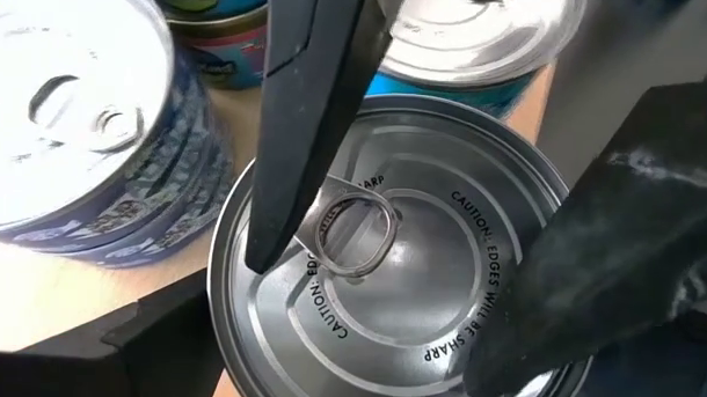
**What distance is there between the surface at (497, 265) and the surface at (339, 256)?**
That's roughly 3.6 centimeters.

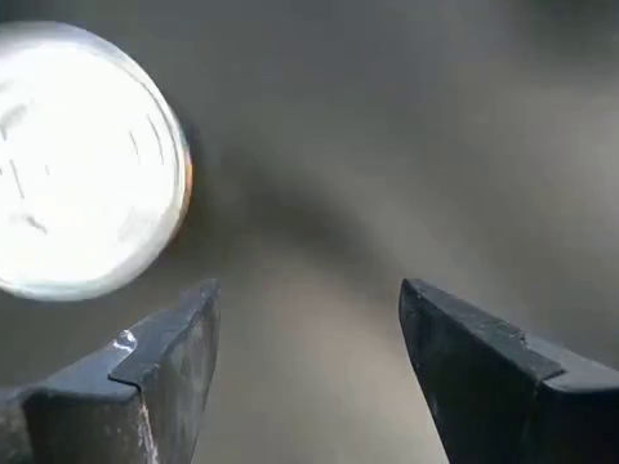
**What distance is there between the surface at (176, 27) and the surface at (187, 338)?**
That's roughly 14.0 centimeters.

